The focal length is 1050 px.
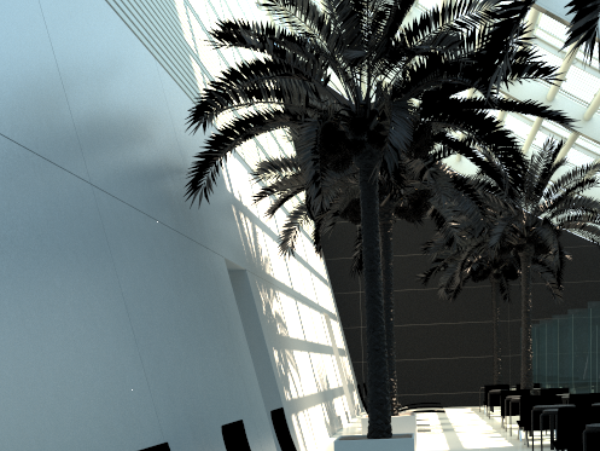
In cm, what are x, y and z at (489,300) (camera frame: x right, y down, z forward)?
(671, 257, 3776)

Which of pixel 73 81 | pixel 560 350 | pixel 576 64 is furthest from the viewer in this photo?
pixel 560 350

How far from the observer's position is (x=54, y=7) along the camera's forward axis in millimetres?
10360

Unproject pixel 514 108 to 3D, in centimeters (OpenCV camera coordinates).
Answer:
(264, -139, 1365)

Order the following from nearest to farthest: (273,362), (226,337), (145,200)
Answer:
(145,200) < (226,337) < (273,362)

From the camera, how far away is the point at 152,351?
990 centimetres

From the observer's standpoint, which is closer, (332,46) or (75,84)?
(75,84)

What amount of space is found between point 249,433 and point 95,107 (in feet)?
15.8

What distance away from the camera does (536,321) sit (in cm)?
3747

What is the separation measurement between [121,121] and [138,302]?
247 centimetres

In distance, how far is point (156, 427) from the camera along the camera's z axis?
30.1 feet

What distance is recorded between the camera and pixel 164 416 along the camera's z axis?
377 inches

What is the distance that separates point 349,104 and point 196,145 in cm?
314

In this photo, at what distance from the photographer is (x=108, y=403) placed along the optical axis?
8026mm

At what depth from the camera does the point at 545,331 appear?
2937 cm

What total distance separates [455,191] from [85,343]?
1200cm

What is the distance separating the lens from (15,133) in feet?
26.2

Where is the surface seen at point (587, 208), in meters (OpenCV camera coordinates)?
(7.03, -0.41, 26.55)

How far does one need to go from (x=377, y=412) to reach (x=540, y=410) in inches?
199

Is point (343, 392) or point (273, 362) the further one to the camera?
point (343, 392)

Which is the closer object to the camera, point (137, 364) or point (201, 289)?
point (137, 364)

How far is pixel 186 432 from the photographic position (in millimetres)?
10197

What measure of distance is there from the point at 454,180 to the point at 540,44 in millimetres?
5217
